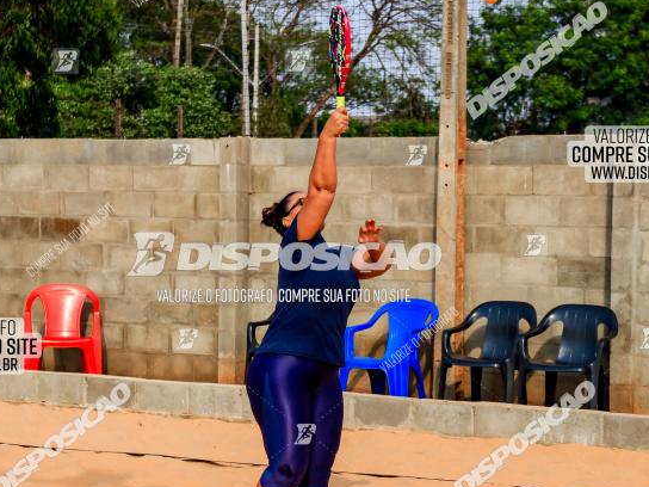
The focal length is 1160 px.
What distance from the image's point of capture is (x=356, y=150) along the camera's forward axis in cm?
935

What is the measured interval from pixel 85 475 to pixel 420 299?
128 inches

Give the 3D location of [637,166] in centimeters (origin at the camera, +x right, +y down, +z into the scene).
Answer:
(224, -55, 839)

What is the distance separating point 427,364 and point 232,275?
1.80m

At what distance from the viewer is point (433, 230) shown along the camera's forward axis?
9.11 m

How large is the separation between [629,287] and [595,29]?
26.9 m

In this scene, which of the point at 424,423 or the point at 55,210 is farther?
the point at 55,210

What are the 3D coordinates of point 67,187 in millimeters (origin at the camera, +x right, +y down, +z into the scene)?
(-2281, -492, 10267)

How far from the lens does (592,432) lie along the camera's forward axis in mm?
7579

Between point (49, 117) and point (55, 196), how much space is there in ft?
35.3

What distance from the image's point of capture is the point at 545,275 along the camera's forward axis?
8818 mm

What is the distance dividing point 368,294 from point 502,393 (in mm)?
1338

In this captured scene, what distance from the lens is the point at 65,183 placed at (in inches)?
405

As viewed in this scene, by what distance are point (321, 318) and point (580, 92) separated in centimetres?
2943

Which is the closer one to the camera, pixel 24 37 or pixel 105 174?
pixel 105 174

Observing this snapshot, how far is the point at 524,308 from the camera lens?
344 inches

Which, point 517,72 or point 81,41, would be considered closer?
point 517,72

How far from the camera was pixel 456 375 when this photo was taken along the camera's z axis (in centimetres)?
890

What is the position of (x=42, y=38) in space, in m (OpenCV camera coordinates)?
(-5.13, -3.72, 21.09)

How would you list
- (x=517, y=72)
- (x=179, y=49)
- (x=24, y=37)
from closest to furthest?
(x=517, y=72) < (x=24, y=37) < (x=179, y=49)

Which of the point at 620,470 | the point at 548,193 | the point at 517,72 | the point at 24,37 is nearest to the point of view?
the point at 620,470

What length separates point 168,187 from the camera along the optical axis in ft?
32.4

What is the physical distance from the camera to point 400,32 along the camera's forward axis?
27438 mm
